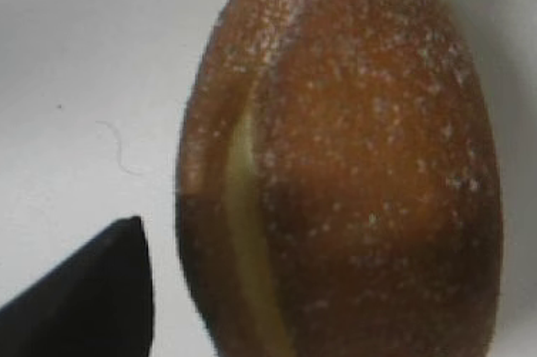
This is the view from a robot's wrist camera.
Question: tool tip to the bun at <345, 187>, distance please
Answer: 0.6 in

